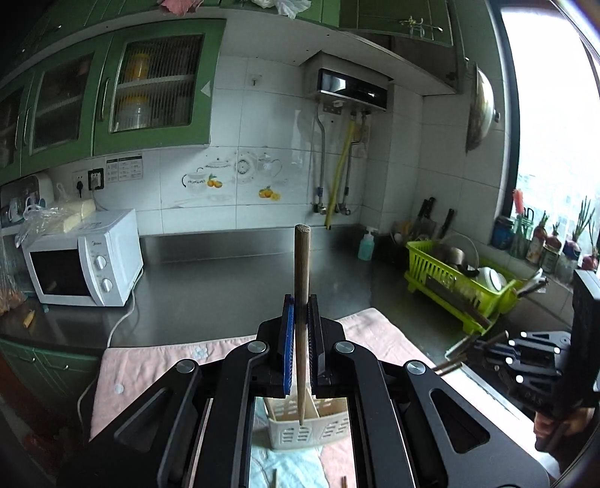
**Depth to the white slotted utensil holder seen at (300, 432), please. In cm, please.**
24.0 centimetres

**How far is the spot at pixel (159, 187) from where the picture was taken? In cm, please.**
79.4 centimetres

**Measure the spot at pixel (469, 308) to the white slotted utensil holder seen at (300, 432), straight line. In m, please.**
0.618 metres

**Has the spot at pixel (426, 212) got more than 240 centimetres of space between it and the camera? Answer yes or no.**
no

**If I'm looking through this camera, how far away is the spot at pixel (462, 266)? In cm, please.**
64.7 centimetres

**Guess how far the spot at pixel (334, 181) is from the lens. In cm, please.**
107.6 centimetres

